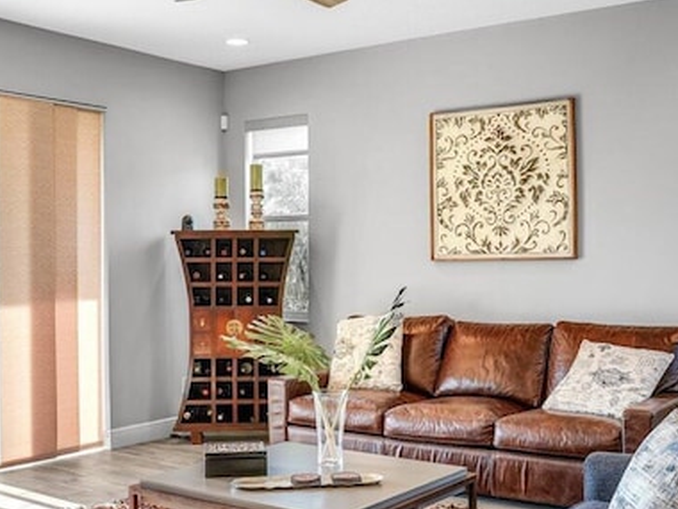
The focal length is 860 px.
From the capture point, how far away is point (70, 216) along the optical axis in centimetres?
574

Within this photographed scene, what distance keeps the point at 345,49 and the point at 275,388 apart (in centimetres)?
258

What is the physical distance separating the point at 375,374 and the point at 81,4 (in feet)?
9.38

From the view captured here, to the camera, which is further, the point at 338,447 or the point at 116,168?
the point at 116,168

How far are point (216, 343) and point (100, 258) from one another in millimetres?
1025

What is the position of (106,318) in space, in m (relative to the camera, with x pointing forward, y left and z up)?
(5.98, 1.65, -0.45)

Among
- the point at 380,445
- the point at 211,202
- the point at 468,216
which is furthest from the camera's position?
the point at 211,202

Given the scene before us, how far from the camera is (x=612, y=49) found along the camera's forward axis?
5.31 meters

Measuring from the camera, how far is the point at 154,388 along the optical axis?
6321 millimetres

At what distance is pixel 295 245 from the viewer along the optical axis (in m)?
6.60

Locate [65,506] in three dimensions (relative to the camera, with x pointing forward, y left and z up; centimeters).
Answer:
(444, 145, -133)

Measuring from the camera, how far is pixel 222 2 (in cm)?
505

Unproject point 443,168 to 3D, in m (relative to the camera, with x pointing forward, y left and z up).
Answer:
(5.87, -0.70, 0.58)

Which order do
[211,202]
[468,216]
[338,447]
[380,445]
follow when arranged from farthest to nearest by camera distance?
[211,202]
[468,216]
[380,445]
[338,447]

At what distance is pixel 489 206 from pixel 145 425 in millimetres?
2924

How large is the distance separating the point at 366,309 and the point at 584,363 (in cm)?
187

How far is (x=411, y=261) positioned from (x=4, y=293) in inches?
107

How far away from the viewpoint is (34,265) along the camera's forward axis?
5.45 meters

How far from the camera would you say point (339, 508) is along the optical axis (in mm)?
3021

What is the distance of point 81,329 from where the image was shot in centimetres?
581

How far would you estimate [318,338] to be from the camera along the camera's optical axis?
254 inches

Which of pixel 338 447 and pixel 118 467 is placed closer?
pixel 338 447

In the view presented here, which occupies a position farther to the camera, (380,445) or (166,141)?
(166,141)
